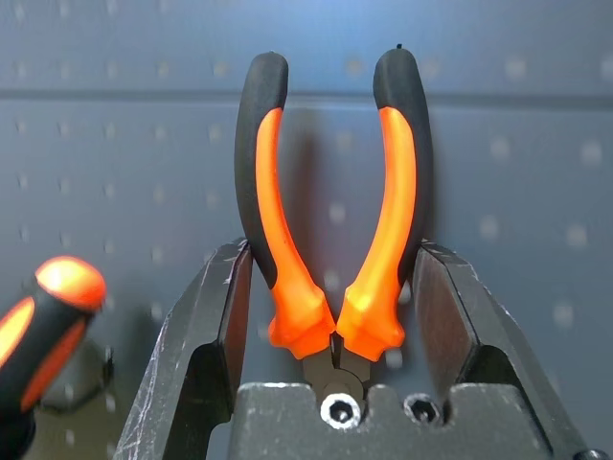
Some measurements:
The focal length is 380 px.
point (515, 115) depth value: 4.9 in.
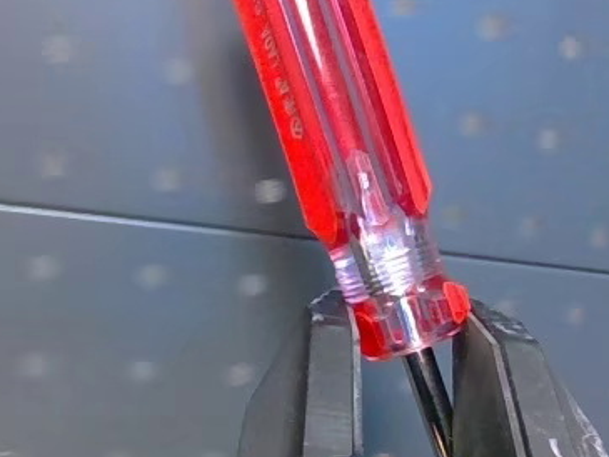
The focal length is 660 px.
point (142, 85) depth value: 6.3 in.
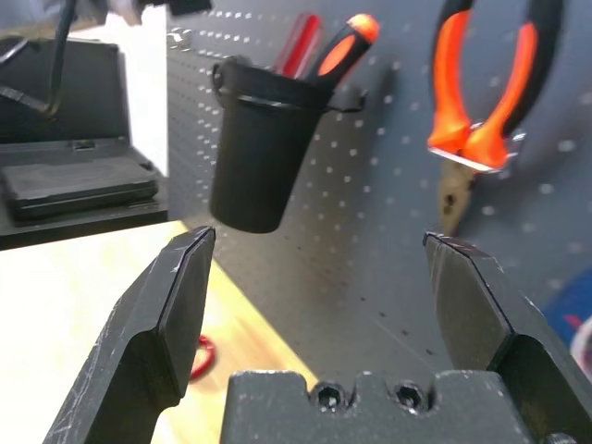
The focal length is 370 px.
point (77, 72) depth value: 49.1 in.
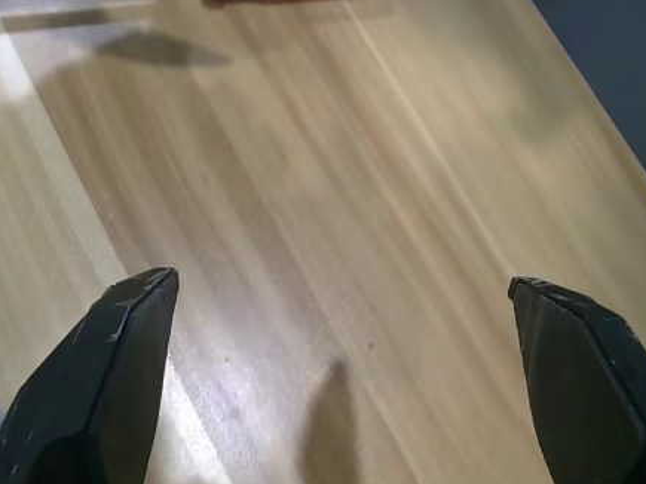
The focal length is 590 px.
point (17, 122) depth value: 8.1 in.
